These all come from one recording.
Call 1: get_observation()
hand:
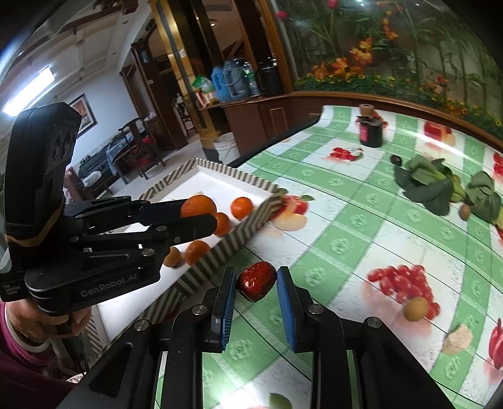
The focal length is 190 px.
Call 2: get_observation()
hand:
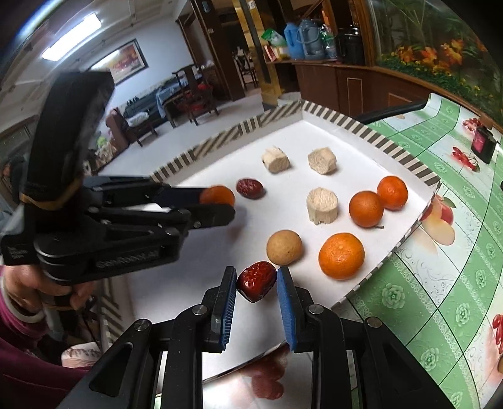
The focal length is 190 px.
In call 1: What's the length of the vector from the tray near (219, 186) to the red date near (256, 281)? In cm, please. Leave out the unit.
25.9
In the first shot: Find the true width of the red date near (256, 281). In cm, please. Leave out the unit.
2.6
